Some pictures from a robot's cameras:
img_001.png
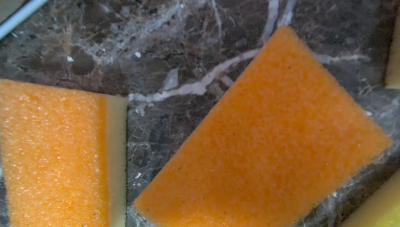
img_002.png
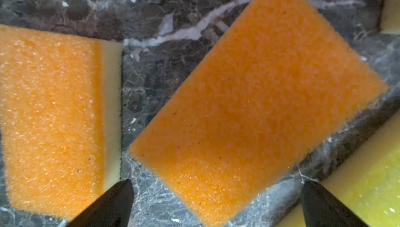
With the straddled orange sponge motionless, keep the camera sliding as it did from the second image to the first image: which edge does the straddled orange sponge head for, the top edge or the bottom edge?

the bottom edge

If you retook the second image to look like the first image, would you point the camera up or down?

up

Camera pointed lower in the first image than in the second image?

no

